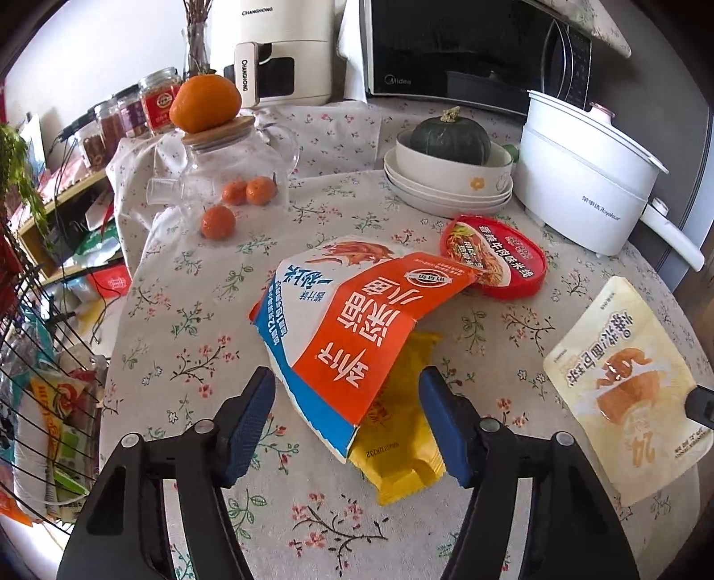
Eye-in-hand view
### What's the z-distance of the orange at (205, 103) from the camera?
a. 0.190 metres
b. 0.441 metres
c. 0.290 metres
a. 0.190 metres

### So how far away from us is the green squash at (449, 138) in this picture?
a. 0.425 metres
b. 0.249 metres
b. 0.249 metres

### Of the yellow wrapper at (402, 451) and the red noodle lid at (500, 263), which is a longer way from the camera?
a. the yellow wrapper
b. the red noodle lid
b. the red noodle lid

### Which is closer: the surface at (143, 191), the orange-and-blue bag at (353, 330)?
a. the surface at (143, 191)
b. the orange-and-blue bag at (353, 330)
b. the orange-and-blue bag at (353, 330)

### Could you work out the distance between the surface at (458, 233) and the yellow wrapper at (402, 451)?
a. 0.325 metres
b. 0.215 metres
b. 0.215 metres

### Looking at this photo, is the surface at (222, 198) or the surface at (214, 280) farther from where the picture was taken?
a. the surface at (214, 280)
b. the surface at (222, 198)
b. the surface at (222, 198)

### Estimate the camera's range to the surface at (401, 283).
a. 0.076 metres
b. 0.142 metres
b. 0.142 metres

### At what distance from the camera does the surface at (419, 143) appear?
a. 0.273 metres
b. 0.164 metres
a. 0.273 metres

